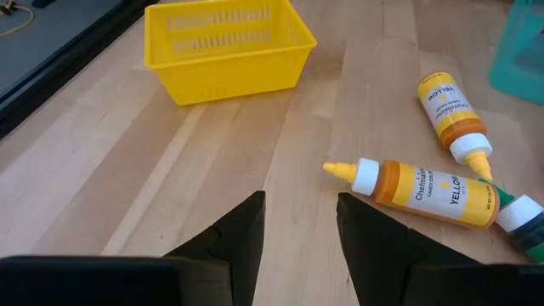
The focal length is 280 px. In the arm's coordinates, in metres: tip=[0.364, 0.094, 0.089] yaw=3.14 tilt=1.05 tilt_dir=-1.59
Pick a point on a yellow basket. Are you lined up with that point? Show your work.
Yellow basket: at (226, 47)
Going straight down, the gripper lands at: (285, 277)
Offset right in the picture ≈ -0.066 m
Offset up in the picture ≈ 0.258 m
Picture right, in the arm's axes = (cos(yaw), sin(yaw)) = (cos(3.14), sin(3.14)) = (-1.000, 0.002)
Picture up, in the arm's axes = (-sin(yaw), cos(yaw)) = (-0.002, -1.000)
Move = offset right × picture right + offset up × picture up = -0.066 × (-1.000, 0.002) + 0.258 × (-0.002, -1.000) = (0.065, -0.258) m
Target = tip + move = (0.364, 0.094) + (0.065, -0.258) = (0.429, -0.164) m
Length of the move = √(0.065² + (-0.258)²) = 0.266 m
Lined up (within 0.02 m)? 0.266 ≥ 0.02, so no
